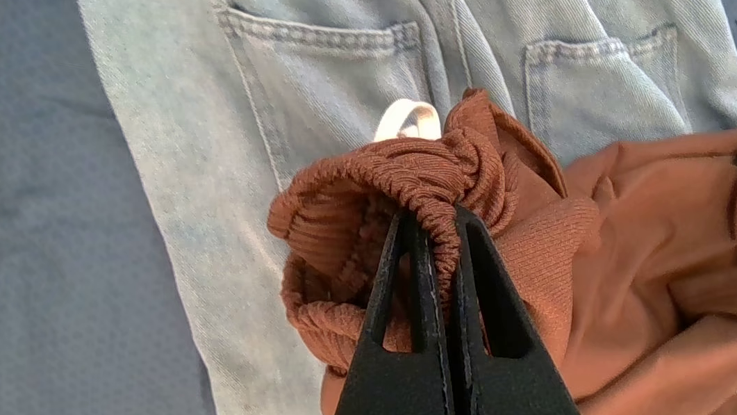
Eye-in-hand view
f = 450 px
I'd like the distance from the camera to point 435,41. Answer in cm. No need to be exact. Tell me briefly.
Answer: Estimated at 27 centimetres.
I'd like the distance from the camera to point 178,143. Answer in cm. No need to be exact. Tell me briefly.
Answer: 27 centimetres.
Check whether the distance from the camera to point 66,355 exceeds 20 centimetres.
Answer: Yes.
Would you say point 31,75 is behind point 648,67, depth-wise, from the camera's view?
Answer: No.
